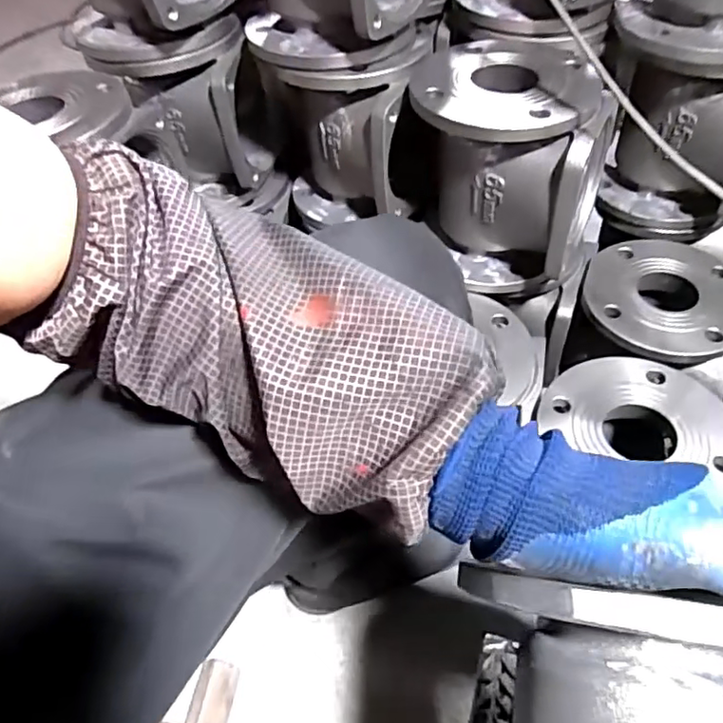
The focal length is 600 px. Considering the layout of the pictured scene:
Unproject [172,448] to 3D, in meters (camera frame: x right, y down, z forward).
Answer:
(-0.094, 0.044, 0.309)

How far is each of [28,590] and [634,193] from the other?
2.369ft

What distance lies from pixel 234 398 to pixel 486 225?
1.453 feet

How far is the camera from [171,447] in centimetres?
30.9

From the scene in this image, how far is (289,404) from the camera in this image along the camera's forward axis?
23.3 centimetres

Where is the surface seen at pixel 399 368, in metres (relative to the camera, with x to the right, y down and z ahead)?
(0.015, 0.003, 0.227)

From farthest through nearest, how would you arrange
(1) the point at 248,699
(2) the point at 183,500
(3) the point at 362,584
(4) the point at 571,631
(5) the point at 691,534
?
(1) the point at 248,699, (3) the point at 362,584, (2) the point at 183,500, (4) the point at 571,631, (5) the point at 691,534

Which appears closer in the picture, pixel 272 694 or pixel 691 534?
pixel 691 534

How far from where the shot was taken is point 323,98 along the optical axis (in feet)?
2.100

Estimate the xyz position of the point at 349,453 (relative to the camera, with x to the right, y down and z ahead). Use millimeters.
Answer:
(-5, 37, 244)

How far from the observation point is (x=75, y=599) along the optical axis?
306 mm

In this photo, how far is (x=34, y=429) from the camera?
32.7 cm

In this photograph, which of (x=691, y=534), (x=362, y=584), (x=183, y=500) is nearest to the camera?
(x=691, y=534)

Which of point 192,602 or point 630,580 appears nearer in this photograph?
point 630,580

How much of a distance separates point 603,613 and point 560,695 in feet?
0.186

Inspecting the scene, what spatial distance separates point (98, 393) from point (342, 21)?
1.506 ft

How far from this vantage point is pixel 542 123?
52.0 centimetres

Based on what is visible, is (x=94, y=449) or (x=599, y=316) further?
(x=599, y=316)

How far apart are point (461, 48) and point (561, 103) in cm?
14.9

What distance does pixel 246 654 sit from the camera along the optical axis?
639 millimetres

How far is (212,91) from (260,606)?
0.567 meters

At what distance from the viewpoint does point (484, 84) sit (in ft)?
1.868

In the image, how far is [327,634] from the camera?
64.0 cm
